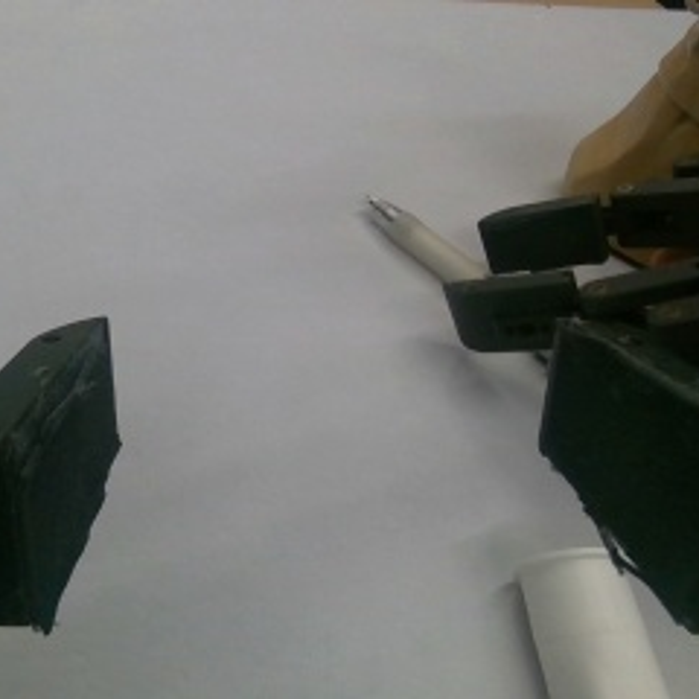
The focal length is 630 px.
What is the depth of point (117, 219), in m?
0.216
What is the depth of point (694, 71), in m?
0.220
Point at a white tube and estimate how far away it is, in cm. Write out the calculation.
Location: (592, 645)
Edges: (538, 644), (639, 616)
Size in the image = √((639 − 538)² + (644 − 616)²) = 105 px
Physical size ≈ 2.3 cm
Depth = focal length × physical size ÷ size in the image = 630 × 2.3 ÷ 105 = 13.8 cm
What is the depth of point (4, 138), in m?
0.228
